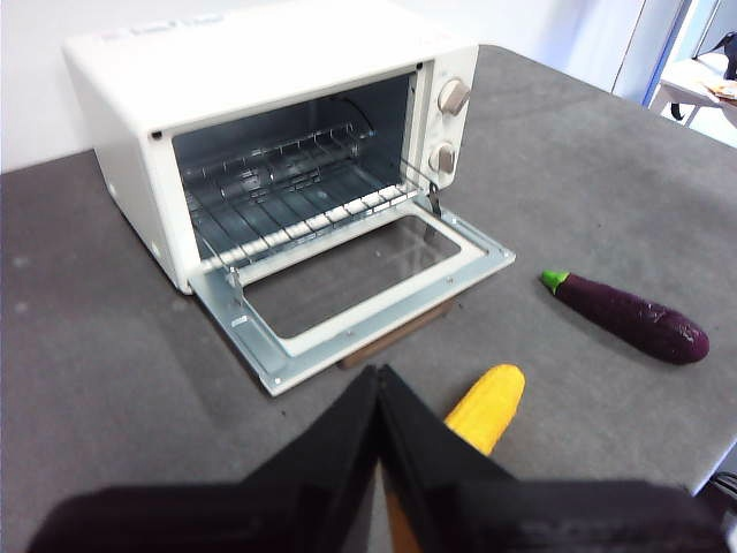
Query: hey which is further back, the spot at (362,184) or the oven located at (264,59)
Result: spot at (362,184)
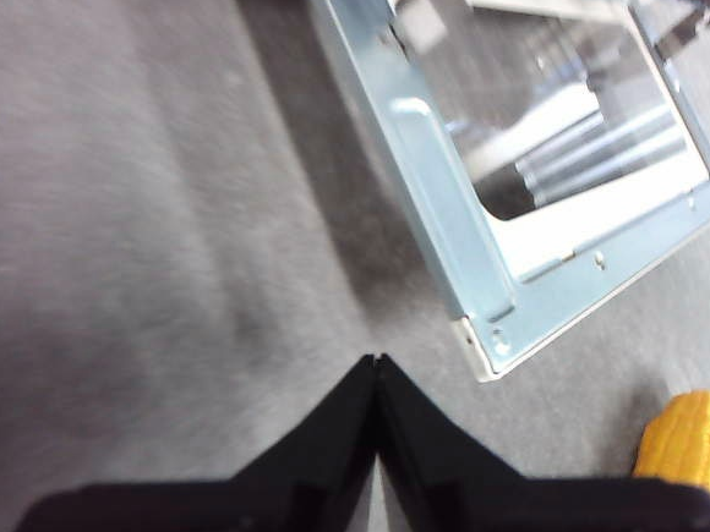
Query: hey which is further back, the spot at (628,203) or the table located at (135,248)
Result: spot at (628,203)
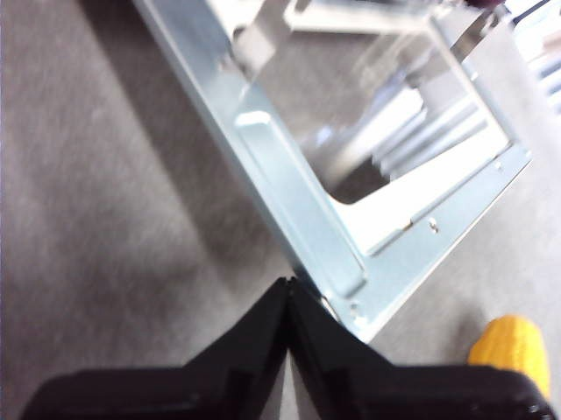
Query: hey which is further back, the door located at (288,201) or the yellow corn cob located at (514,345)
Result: yellow corn cob
